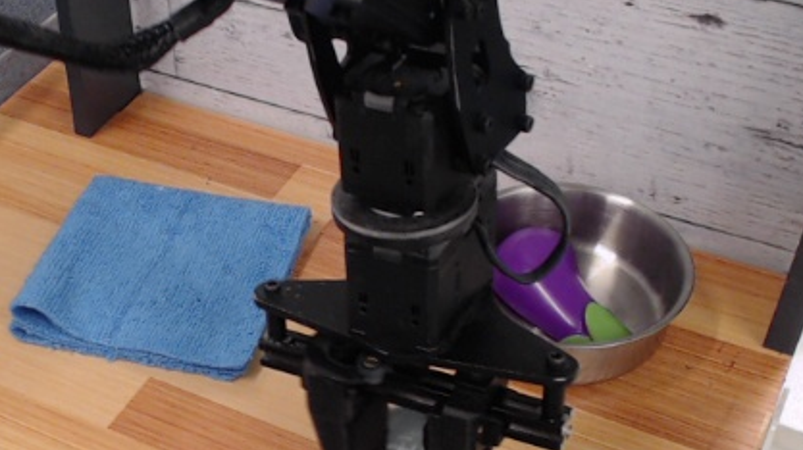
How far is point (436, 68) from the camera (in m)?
0.305
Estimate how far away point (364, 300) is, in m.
0.336
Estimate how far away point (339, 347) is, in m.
0.360
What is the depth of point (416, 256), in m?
0.317
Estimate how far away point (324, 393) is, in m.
0.362
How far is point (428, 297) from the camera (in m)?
0.323
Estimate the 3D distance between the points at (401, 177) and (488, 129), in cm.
2.5
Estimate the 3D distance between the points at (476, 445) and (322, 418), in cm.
5.2
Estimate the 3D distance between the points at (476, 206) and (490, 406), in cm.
5.9
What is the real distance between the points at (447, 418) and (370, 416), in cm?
4.7
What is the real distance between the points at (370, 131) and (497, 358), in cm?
7.7
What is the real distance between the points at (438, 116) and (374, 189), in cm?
2.8
